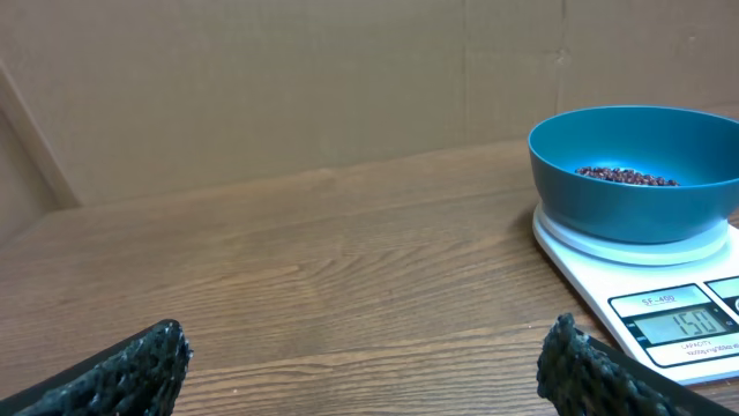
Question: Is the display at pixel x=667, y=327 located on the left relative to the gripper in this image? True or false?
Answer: false

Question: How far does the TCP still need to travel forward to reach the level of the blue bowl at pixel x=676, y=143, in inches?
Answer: 10.7 in or so.

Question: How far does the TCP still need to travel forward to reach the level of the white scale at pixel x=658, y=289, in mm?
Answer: Close to 151 mm.

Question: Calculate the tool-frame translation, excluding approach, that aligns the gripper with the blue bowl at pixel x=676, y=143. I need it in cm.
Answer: The sideways and vertical offset from the gripper's axis to the blue bowl at pixel x=676, y=143 is 28.8 cm to the right and 2.6 cm down.

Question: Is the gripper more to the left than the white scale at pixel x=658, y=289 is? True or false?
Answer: true

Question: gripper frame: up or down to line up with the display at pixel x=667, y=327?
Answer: For pointing at the display at pixel x=667, y=327, the required vertical shift in the gripper's own frame is down.

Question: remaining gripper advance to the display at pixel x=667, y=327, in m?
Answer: 0.121 m.

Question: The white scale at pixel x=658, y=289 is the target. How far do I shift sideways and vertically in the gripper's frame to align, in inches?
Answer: It's 8.4 in to the right and 4.0 in down.

